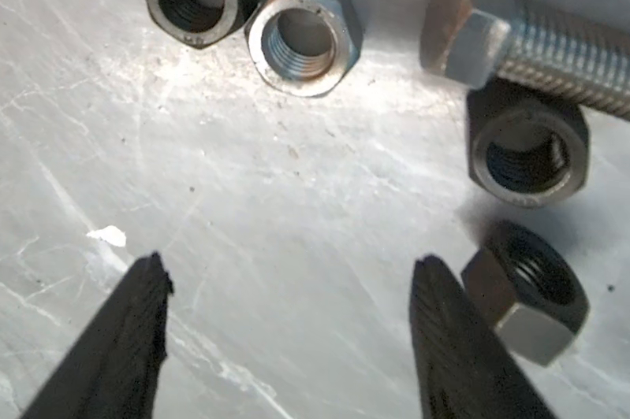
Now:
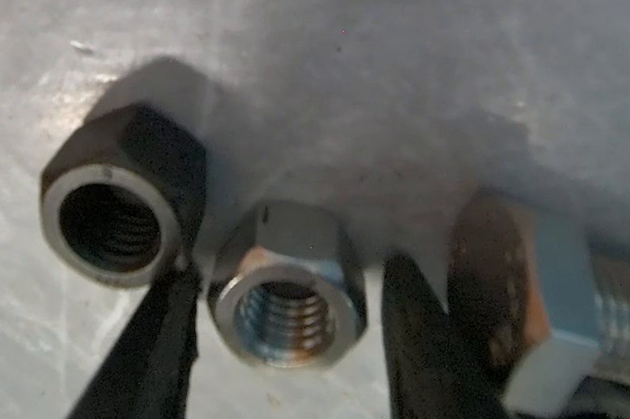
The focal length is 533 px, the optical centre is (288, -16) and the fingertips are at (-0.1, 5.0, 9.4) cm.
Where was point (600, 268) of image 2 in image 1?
[530, 7]
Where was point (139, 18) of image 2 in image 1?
out of view
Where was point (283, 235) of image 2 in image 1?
out of view
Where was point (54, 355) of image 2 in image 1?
[132, 107]
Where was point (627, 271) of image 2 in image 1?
[554, 14]
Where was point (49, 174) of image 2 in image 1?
out of view
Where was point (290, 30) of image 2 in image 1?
out of view
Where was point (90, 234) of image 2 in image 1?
[171, 4]
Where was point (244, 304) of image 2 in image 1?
[270, 34]
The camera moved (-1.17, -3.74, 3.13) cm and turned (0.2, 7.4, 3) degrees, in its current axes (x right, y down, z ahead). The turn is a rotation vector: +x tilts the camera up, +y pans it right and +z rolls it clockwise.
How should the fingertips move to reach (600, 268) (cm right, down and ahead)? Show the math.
Same point in image 1: (530, 7)
Lens distortion: small
Without the rotation = (530, 7) rotated by (-0.2, -7.4, -3) degrees = (452, -3)
Shift in y = -3 - 268 = -271 px
Pixels from centre = -3 - (-16) = 13 px
Depth = (focal length · move down - pixels from centre · move ahead) / shift = (533 · (-3.74) - 13 · 3.13) / (-271) = (-1993.42 - 40.69) / (-271) = -2034.11 / (-271) = 7.5 cm
Right of the camera ≈ 4.4 cm
Down from the camera ≈ 3.8 cm
Offset = (right, down, depth) - fingertips = (4.4, 3.8, 7.5) - (-0.1, 5.0, 9.4) = (4.5, -1.2, -1.9) cm
Would the fingertips close on that exact spot? no
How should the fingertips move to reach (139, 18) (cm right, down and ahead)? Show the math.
Same point in image 1: out of view, so can't triangulate
Depth by eye ≈ 8.6 cm
Right of the camera = (x - centre x) · depth / focal length = (139 - 288) · 8.6 / 533 = -2.4 cm
Down from the camera = (y - centre y) · depth / focal length = (18 - (-16)) · 8.6 / 533 = 0.5 cm
Offset = (right, down, depth) - fingertips = (-2.4, 0.5, 8.6) - (-0.1, 5.0, 9.4) = (-2.3, -4.5, -0.8) cm
Would the fingertips close on that exact spot? no
